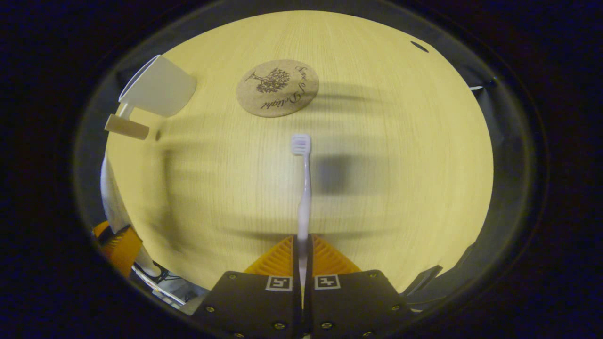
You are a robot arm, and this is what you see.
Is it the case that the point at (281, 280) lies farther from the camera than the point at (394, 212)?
No
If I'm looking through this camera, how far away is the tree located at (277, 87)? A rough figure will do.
The depth is 113 mm.
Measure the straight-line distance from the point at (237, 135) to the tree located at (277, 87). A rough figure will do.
It's about 61 mm.
